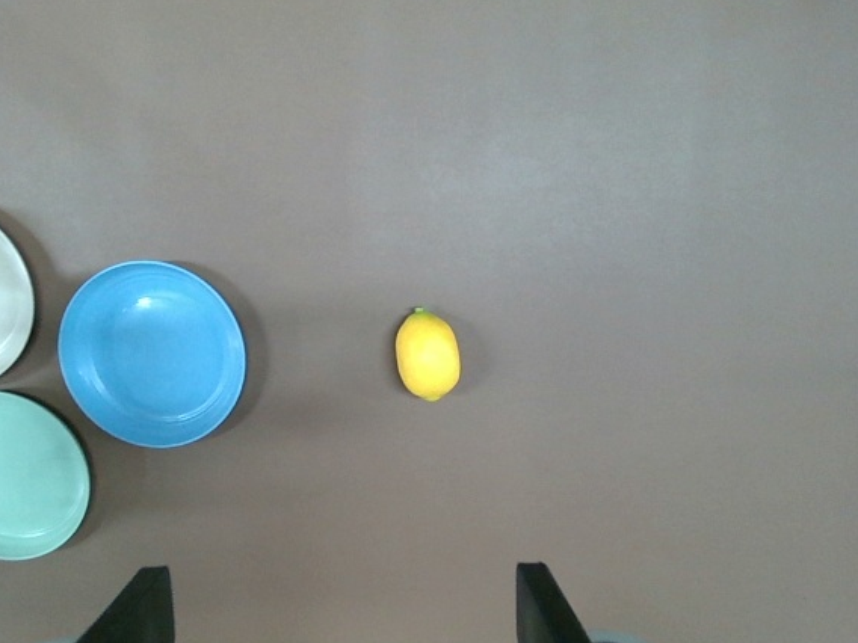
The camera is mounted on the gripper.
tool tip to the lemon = 15.4 inches.
